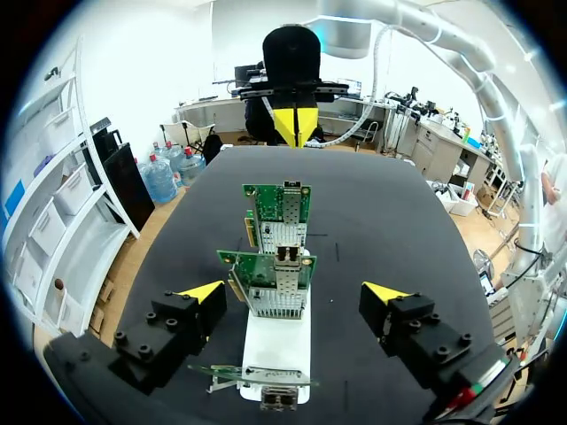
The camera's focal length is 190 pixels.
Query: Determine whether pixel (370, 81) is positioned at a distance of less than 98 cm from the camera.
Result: no
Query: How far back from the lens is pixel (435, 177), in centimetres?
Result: around 152.9 cm
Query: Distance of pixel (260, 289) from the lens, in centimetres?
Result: around 14.2 cm
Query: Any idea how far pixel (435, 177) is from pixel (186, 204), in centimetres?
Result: around 214.8 cm
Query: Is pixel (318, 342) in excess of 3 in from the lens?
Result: yes
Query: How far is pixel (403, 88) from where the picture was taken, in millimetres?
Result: around 1939 mm
